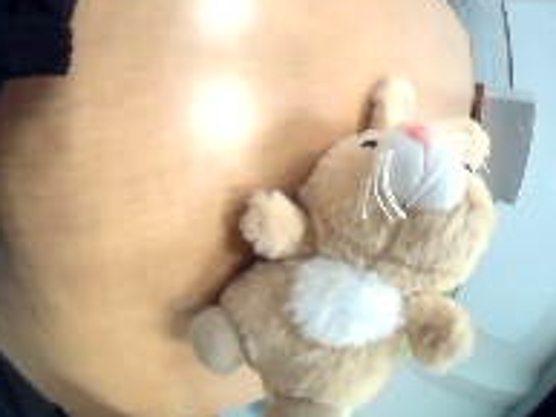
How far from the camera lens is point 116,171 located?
47 millimetres

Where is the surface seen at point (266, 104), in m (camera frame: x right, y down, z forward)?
(-0.003, -0.033, 0.064)

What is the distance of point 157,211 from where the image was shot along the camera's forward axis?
0.059m

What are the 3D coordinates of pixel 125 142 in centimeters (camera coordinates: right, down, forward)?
(-3.9, -1.6, 4.6)

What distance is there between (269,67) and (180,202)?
0.051 meters

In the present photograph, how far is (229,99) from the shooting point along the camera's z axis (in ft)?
0.185

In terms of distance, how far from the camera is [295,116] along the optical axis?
0.238 ft

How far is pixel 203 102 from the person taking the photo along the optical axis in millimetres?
53

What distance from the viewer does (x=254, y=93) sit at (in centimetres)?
6.0

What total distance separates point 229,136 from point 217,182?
0.049ft

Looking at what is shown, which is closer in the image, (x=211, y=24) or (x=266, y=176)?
(x=211, y=24)

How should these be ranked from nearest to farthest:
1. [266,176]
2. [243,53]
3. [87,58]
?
1. [87,58]
2. [243,53]
3. [266,176]

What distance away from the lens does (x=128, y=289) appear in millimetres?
64

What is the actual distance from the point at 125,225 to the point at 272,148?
2.10 inches

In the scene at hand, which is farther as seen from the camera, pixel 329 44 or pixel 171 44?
pixel 329 44

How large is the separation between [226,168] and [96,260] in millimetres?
51

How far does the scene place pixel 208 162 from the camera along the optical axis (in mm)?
62

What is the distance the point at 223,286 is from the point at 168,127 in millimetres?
63

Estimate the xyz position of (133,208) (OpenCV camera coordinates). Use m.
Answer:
(-0.041, 0.002, 0.054)

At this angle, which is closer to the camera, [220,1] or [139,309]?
[220,1]

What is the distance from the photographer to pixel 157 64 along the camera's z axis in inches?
1.61

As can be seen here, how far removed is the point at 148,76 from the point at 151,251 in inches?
2.08

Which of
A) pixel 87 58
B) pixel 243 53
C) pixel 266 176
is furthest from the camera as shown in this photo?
pixel 266 176
